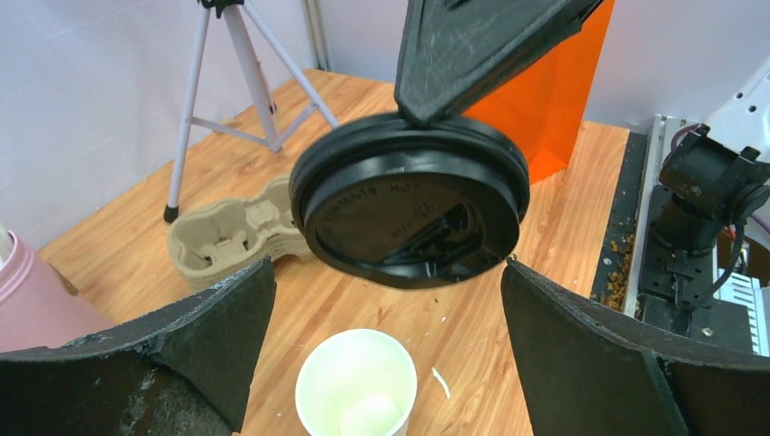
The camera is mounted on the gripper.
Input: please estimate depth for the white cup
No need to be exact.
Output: about 35 cm
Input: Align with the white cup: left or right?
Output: left
